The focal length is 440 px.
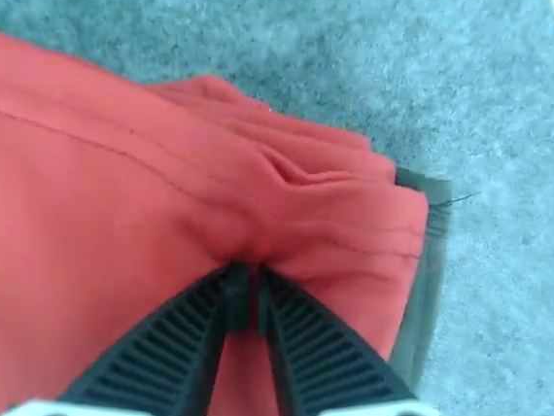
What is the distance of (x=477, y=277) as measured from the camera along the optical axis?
18.3 centimetres

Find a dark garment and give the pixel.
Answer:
[423,262]

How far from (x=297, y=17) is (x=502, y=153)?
0.10m

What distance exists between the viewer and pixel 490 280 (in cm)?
18.4

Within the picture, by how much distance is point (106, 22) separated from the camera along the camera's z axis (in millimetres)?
148

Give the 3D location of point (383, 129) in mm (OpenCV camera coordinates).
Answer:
(42, -31, 171)

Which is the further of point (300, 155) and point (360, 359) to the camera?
point (300, 155)

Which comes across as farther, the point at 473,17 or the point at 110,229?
the point at 473,17

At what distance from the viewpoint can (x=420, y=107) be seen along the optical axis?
174mm

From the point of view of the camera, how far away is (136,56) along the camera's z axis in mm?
150

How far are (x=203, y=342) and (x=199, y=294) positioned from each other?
19mm

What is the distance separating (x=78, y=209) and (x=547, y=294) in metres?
0.19

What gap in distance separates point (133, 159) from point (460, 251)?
13.3cm

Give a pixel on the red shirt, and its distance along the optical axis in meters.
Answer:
[133, 166], 0.122 meters

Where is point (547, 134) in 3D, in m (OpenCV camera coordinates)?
(0.117, -0.032, 0.189)

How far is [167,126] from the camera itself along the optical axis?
12.3 cm

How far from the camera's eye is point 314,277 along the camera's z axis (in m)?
0.13

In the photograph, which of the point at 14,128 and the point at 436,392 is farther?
the point at 436,392

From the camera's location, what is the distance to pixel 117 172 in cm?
12.2
